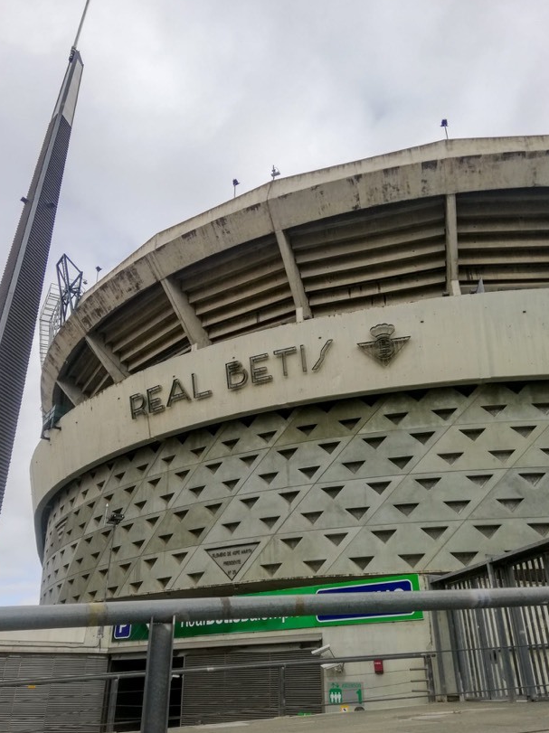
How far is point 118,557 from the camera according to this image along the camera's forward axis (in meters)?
16.6

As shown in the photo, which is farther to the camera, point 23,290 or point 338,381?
point 23,290

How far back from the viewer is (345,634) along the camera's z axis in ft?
40.7

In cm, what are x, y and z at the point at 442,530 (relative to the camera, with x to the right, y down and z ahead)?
(386, 378, 1301)

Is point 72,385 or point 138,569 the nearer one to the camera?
point 138,569

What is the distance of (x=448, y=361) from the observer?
1378cm

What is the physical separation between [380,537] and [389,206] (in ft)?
28.7

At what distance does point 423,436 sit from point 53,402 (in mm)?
16077

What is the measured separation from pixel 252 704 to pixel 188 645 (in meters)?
2.19

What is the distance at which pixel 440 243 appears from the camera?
16189 millimetres

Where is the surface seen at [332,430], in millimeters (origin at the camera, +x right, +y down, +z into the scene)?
(1500, 1667, 14738)

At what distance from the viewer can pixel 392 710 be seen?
6.44 m

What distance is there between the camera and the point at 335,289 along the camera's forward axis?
1725 cm

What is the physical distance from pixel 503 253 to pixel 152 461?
11.9 meters

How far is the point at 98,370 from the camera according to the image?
71.1ft

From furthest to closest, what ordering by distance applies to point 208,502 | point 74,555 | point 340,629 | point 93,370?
point 93,370
point 74,555
point 208,502
point 340,629

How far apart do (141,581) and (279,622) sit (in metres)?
4.62

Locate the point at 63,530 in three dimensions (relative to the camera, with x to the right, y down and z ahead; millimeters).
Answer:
(-7392, 5742, 19830)

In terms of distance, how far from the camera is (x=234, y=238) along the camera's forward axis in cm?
1647

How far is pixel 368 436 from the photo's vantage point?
47.2ft

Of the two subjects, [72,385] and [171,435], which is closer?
[171,435]

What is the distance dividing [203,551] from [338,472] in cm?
411

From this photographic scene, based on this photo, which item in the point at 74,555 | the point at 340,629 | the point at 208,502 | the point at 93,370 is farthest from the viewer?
the point at 93,370
